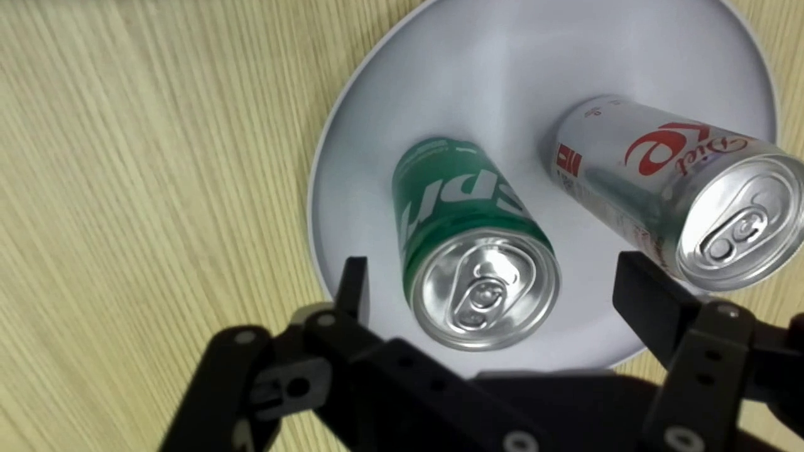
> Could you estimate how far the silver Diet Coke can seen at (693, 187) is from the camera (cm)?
15.5 cm
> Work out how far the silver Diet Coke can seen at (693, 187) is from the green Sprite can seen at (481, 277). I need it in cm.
7.8 cm
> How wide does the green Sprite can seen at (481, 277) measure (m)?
0.053 m
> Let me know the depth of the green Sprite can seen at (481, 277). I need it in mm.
159 mm
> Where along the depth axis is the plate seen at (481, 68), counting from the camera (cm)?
22.9 cm
